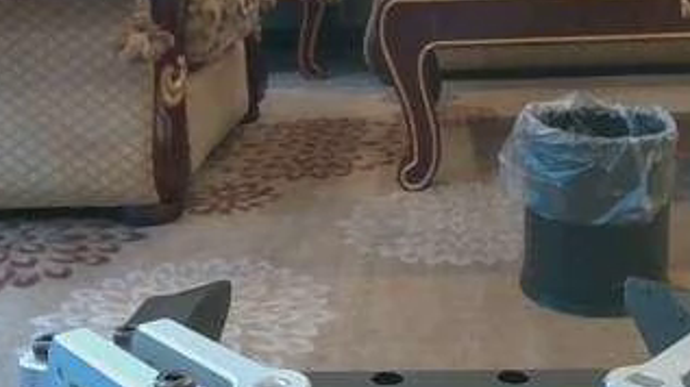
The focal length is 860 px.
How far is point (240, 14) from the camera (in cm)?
202.7
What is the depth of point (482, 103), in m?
2.637
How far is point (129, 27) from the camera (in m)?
1.469
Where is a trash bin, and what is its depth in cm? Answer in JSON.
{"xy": [584, 159], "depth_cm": 118.4}
